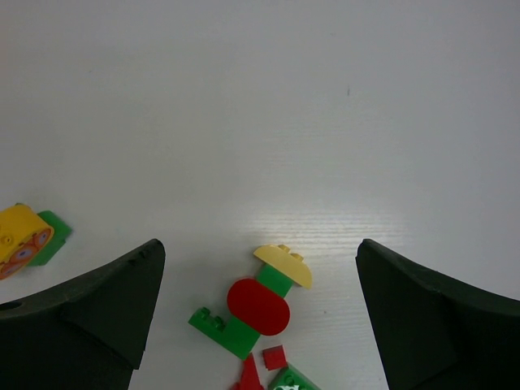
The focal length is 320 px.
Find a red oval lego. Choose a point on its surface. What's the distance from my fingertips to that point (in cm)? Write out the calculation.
Where the fingertips would meet: at (259, 247), depth ≈ 14.9 cm
Red oval lego: at (253, 304), depth ≈ 29.7 cm
Ahead = object depth − fingertip depth = 29.7 − 14.9 = 14.8 cm
Right of the fingertips ≈ -0.7 cm
Down from the fingertips ≈ 7.6 cm
Total distance = √(ahead² + right² + down²) = √(14.8² + (-0.7)² + 7.6²) = 16.7 cm
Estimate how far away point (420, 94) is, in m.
0.372
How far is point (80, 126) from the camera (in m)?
0.346
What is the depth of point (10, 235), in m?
0.262
